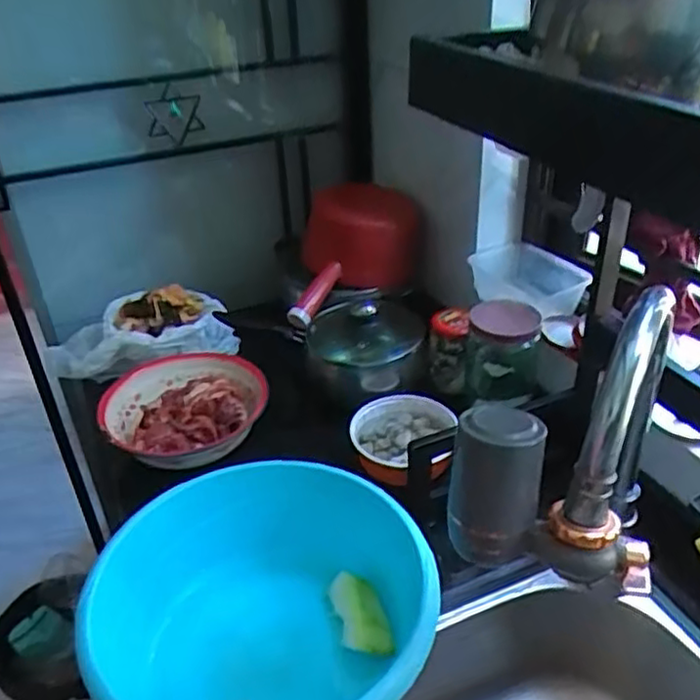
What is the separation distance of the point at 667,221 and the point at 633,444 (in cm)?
27.4

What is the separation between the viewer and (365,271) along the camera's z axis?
1147 mm

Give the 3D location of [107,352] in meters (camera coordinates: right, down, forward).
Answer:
(-0.384, 0.004, 1.079)

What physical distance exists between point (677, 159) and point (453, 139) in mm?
369

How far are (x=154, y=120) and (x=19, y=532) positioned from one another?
1287 mm

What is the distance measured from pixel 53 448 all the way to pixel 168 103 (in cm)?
127.3

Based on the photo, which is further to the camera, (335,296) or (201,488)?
(335,296)

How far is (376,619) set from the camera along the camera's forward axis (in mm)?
684

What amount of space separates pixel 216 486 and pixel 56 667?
30.78 inches

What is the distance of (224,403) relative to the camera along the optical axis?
3.052ft

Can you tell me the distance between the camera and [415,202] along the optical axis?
112.6 centimetres

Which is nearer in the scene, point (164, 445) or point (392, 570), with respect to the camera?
point (392, 570)

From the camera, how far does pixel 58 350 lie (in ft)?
3.708

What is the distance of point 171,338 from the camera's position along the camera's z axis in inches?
43.08

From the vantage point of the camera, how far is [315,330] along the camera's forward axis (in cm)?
105.7

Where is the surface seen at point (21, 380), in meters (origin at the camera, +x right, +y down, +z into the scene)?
(-1.177, 0.110, 2.441)

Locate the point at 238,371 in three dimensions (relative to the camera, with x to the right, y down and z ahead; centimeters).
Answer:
(-16.5, 3.2, 100.3)

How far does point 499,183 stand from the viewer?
3.210 feet

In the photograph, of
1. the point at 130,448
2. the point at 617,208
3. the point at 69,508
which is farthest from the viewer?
the point at 69,508

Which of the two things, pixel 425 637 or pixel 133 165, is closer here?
pixel 425 637

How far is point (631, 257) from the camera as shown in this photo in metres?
0.864

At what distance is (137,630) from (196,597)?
80mm

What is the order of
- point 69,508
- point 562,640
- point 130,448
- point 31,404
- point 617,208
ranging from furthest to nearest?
point 31,404 → point 69,508 → point 130,448 → point 562,640 → point 617,208
